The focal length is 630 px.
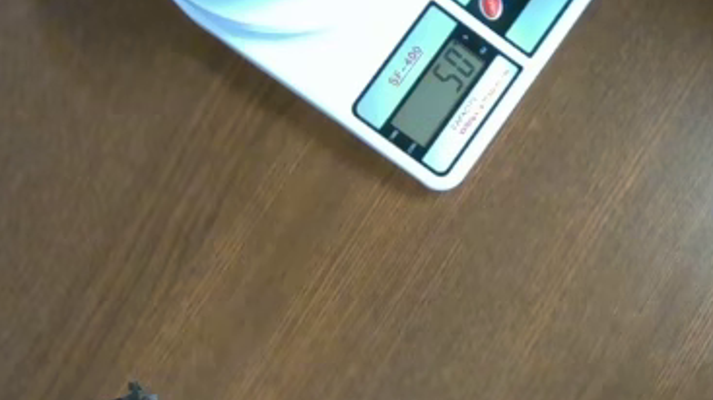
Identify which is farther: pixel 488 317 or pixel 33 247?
pixel 33 247

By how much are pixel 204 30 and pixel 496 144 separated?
0.533 ft

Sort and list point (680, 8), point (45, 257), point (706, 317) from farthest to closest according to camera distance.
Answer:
point (45, 257)
point (680, 8)
point (706, 317)

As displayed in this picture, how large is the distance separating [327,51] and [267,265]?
10.9 centimetres

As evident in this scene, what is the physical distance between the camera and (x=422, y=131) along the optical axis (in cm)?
30.3

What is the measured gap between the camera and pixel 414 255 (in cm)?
31.4

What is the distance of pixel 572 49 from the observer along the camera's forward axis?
314 millimetres

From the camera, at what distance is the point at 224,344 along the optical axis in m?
0.323

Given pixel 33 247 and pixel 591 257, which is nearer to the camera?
pixel 591 257

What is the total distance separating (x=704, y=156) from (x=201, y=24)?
0.843 ft

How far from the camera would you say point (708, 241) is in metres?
0.291

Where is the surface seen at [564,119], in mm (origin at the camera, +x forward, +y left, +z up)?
(310, -106, 41)

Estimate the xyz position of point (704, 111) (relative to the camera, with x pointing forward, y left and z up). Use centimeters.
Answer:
(29.9, -17.7, 4.6)

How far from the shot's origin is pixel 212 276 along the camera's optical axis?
0.329 m

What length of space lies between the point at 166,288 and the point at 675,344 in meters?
0.254

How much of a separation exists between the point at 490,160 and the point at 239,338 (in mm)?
152

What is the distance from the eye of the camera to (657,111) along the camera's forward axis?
30.3cm

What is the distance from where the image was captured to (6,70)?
0.360 metres

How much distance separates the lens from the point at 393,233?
12.47 inches

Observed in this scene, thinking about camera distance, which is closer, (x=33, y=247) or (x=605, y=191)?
(x=605, y=191)

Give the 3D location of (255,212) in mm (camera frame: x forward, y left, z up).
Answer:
(329, 49, -7)

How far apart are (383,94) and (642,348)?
177mm

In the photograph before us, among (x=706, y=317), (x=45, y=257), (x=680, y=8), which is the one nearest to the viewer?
(x=706, y=317)
